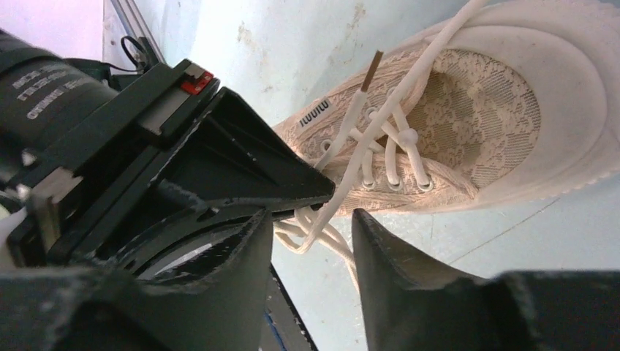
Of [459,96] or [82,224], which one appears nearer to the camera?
[82,224]

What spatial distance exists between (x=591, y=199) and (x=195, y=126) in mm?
186

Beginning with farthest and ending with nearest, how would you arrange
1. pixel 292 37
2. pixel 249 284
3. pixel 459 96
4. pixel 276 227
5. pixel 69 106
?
pixel 292 37, pixel 276 227, pixel 459 96, pixel 69 106, pixel 249 284

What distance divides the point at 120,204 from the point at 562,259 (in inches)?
8.07

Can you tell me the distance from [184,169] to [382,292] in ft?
0.31

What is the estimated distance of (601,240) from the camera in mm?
150

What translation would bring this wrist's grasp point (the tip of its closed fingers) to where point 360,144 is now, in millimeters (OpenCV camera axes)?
(25, -34, 12)

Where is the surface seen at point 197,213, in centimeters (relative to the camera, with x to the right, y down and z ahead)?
(-4.2, 1.4, 11.5)

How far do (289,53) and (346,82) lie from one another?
4.66 inches

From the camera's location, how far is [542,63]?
0.11 metres

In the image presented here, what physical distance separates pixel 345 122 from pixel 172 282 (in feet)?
0.40

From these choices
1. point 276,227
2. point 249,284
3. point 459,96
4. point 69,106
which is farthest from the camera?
point 276,227

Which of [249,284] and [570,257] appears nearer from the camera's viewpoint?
[249,284]

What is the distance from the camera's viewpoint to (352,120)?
0.17 m

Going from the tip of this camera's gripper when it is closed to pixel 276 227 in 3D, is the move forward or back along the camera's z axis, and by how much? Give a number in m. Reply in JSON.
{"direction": "forward", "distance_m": 0.020}

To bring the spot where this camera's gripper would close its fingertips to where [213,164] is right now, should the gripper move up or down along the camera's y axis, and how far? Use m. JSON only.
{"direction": "up", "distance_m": 0.023}

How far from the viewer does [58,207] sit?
8.0cm

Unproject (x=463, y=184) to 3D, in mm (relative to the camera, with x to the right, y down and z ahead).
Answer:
(70, 4, 145)

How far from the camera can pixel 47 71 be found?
0.11m

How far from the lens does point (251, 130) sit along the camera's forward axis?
161 mm

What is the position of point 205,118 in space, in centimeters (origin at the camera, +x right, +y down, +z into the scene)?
(-4.7, -2.5, 13.7)

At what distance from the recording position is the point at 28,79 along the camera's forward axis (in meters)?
0.11

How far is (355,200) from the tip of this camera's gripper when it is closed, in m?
0.04

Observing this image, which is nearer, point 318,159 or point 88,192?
point 88,192

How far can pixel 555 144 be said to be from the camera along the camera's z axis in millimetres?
115

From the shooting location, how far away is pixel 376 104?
167 millimetres

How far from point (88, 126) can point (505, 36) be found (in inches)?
5.98
